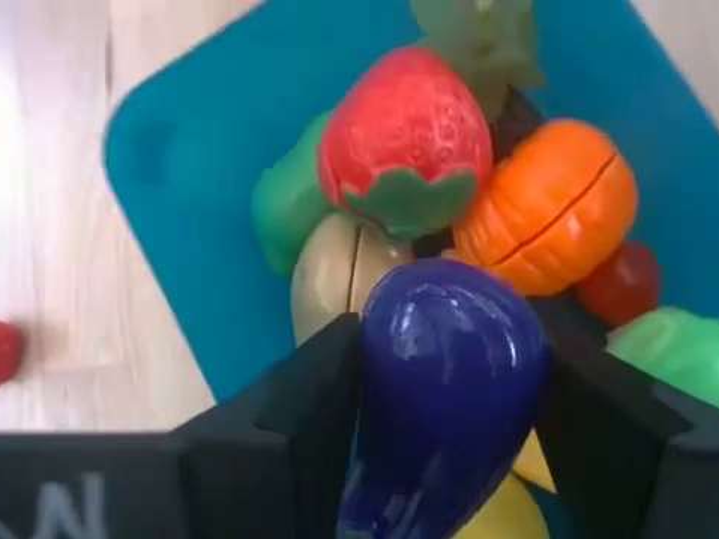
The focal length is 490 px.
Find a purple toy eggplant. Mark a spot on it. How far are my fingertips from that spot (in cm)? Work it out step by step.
Where the fingertips would meet: at (438, 351), depth ≈ 10.9 cm
Purple toy eggplant: at (455, 343), depth ≈ 8.3 cm
Ahead = object depth - fingertip depth = 8.3 - 10.9 = -2.6 cm
Right of the fingertips ≈ 0.0 cm
Down from the fingertips ≈ -0.6 cm
Distance = √(ahead² + right² + down²) = √((-2.6)² + 0.0² + (-0.6)²) = 2.7 cm
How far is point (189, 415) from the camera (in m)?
0.192
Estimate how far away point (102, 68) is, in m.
0.212
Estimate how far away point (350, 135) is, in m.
0.124
